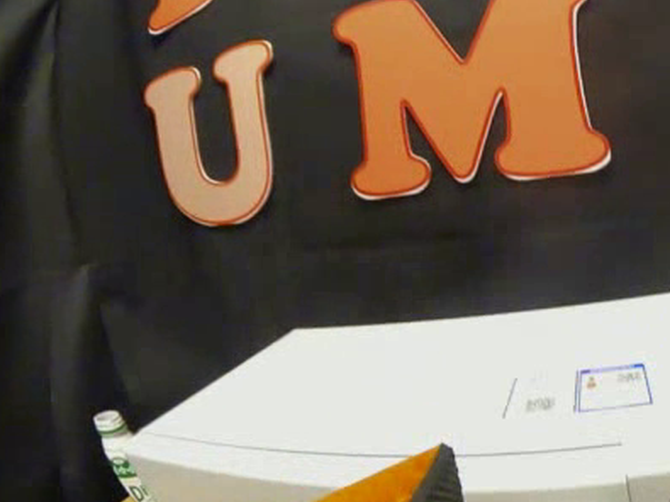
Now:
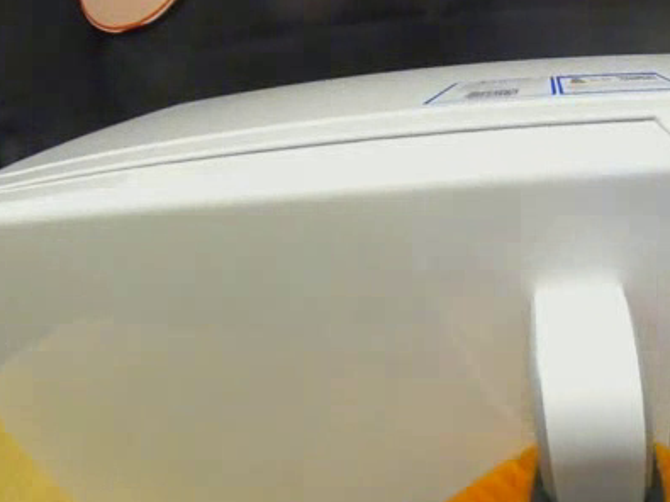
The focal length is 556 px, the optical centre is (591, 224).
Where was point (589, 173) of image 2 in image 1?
[582, 492]
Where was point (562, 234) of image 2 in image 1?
out of view
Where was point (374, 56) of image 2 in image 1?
[443, 264]
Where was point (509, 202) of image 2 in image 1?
out of view
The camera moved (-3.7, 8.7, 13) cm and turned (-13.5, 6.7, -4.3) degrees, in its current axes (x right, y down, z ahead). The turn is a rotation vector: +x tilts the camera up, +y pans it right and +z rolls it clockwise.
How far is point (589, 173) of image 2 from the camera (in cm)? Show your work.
Same point in image 1: (582, 492)
Lens distortion: too large to triangulate
Depth ≈ 10.2 cm
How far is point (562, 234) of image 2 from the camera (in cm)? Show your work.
Same point in image 1: out of view, so can't triangulate
Depth ≈ 10.6 cm
